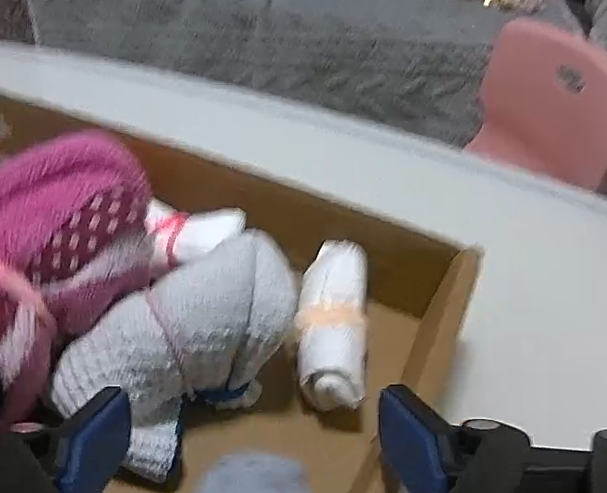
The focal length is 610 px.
Query: Looking at this photo, what's the depth of the spot at column 305, row 322, in cm?
Result: 23.2 centimeters
Query: Looking at this photo, what's the depth of the spot at column 224, row 6, in cm?
Result: 102.7 centimeters
Query: Looking at this photo, what's the depth of the spot at column 159, row 315, in cm?
Result: 19.6 centimeters
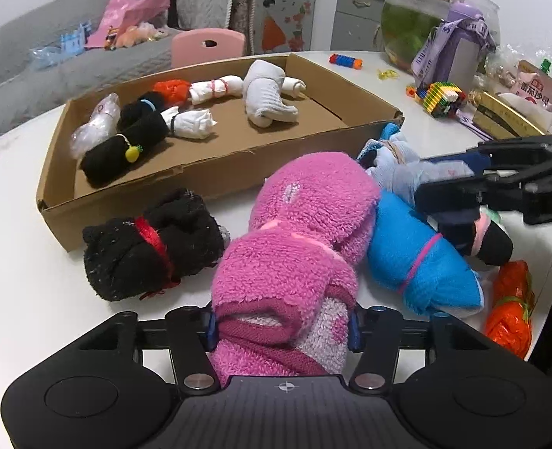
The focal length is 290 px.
Query: Looking at this photo, what's the depth of the spot at column 324, row 166, in cm?
Result: 15.1 centimeters
Query: Looking at this photo, what's the depth of the spot at column 234, row 281, in cm?
Result: 10.4 centimeters
Query: Looking at this photo, what's the depth of the spot at column 91, row 311, in cm?
Result: 14.9 centimeters
